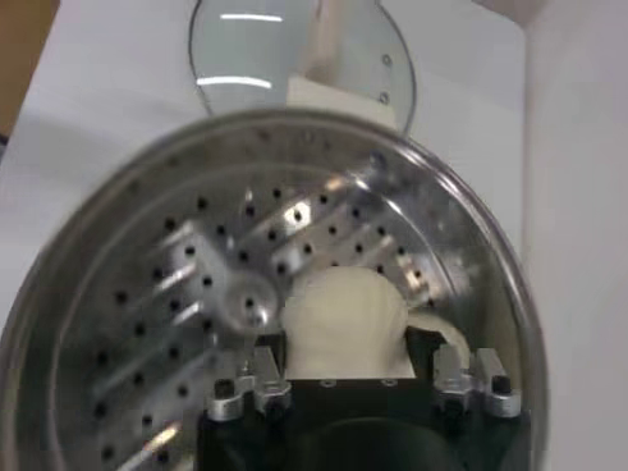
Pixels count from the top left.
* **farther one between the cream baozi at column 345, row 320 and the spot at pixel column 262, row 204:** the spot at pixel column 262, row 204
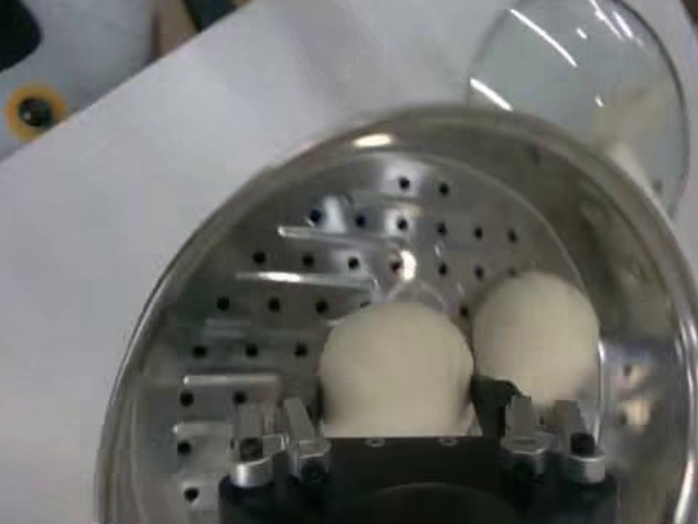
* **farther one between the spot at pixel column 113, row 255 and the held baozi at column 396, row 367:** the spot at pixel column 113, row 255
